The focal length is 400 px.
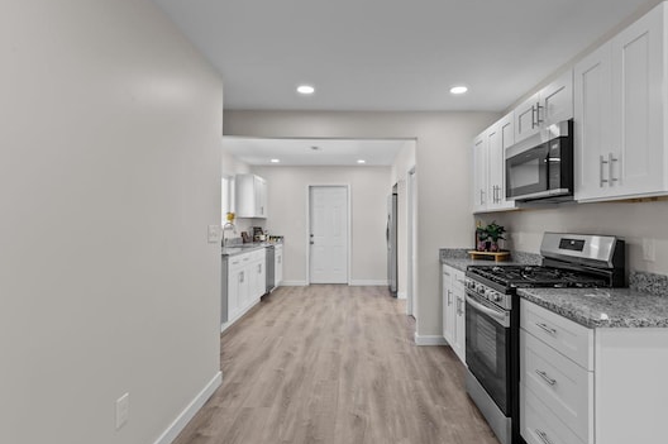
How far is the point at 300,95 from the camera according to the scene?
364 centimetres

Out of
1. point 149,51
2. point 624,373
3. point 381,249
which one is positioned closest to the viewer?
point 624,373

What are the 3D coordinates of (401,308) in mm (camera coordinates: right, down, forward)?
(1030, 1299, 5928)

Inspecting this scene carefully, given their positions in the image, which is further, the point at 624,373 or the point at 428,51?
the point at 428,51

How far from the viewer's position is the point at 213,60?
2950mm

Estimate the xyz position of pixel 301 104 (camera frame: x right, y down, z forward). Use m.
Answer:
(-0.30, -1.13, 3.90)

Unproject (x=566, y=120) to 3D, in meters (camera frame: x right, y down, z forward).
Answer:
(1.35, -0.59, 2.26)

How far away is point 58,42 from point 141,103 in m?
0.54

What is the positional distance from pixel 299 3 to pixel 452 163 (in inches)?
97.5

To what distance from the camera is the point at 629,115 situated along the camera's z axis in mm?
1775

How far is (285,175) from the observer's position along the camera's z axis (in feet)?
26.8

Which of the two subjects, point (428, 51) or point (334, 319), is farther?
point (334, 319)

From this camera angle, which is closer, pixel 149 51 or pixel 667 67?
pixel 667 67

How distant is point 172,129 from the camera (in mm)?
2379

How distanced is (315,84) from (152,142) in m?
1.63

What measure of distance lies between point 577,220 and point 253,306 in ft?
15.2

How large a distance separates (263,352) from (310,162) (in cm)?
443

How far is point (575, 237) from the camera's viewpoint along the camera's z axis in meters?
2.62

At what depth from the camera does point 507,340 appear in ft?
7.03

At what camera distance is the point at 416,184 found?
415 centimetres

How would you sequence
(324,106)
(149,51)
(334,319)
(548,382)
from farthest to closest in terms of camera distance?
(334,319), (324,106), (149,51), (548,382)

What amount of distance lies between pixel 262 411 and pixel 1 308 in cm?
186

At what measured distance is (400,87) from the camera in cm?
343
